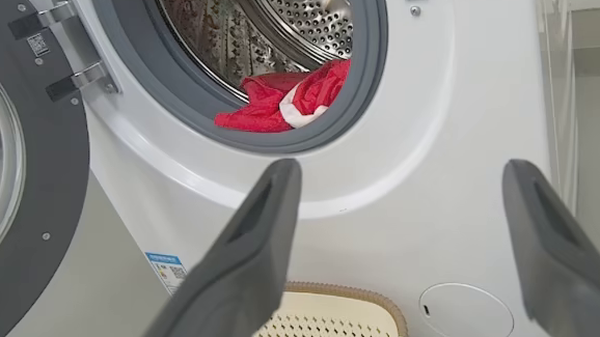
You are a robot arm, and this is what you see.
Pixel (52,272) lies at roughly 60.4 centimeters from the camera.
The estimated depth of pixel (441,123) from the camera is 43.1 centimeters.
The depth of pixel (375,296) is 56.0 centimeters.
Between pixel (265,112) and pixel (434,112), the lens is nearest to pixel (434,112).
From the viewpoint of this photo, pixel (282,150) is 56.6 centimeters away.
